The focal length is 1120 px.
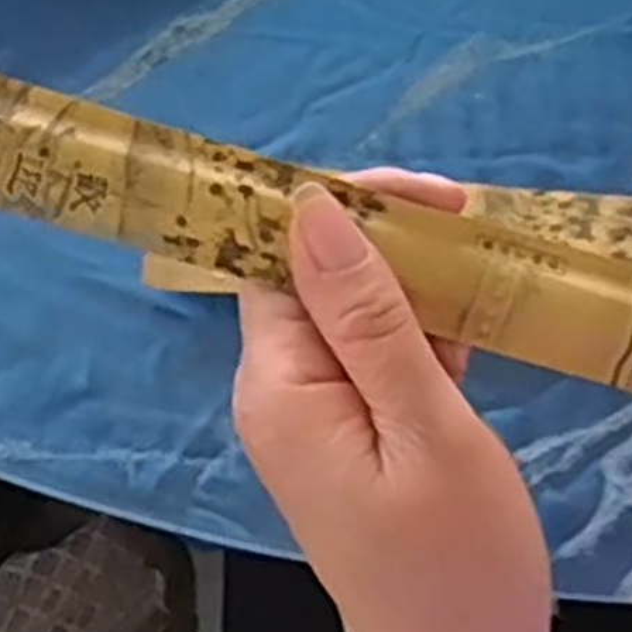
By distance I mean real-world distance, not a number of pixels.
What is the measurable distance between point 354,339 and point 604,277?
6.0cm

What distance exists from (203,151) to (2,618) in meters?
0.39

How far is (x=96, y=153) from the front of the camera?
24.3cm

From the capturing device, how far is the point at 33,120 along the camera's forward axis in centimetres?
24.3

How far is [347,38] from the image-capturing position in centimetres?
40.8

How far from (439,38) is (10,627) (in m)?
0.36

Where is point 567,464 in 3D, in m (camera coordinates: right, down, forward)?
(0.078, 0.046, 0.355)

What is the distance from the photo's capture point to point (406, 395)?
0.768 ft

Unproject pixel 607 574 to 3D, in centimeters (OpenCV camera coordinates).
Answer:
(8.8, 7.8, 34.5)

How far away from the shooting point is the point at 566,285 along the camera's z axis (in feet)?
0.82

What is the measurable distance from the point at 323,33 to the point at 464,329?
192mm

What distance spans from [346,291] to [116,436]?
15.0cm

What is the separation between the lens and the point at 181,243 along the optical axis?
249 mm

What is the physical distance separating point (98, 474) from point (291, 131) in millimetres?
136

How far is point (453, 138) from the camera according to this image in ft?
1.29

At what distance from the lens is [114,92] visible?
0.40 meters

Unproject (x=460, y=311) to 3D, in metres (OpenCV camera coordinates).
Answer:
(0.032, -0.001, 0.252)

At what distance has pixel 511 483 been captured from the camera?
0.24 metres
